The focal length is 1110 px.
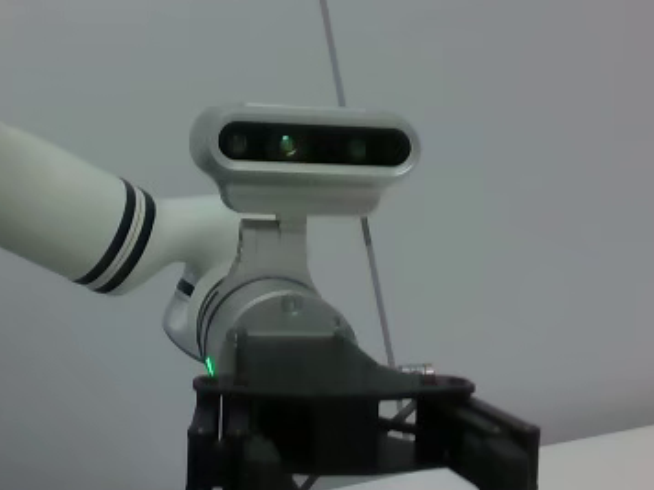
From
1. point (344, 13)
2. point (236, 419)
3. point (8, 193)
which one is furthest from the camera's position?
point (344, 13)

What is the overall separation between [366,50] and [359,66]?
0.013m

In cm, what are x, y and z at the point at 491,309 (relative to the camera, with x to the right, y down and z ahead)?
(12.5, 4.9, 86.0)

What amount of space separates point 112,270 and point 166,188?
26.1cm

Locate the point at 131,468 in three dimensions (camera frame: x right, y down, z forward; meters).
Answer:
(-0.146, 0.168, 0.834)

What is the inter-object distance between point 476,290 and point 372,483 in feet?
0.547

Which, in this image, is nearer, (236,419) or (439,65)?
(236,419)

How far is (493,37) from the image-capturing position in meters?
0.828

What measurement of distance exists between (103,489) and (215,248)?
31.9cm

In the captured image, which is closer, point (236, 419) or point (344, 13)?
point (236, 419)

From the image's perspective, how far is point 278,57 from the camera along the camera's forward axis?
2.648 feet

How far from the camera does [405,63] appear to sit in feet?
2.694

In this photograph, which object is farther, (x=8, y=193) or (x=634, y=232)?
(x=634, y=232)

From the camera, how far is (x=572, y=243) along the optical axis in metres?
0.861

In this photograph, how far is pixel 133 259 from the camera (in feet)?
1.830

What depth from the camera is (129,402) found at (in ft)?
2.712

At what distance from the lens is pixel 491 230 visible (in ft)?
2.791

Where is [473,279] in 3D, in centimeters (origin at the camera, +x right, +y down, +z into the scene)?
(11.0, 2.6, 85.4)

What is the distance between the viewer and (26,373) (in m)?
0.812

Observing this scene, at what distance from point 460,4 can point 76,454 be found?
438 mm

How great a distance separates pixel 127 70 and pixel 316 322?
14.11 inches

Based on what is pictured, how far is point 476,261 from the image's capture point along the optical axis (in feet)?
2.797

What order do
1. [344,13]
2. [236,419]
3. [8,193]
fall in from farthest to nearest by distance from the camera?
[344,13], [8,193], [236,419]
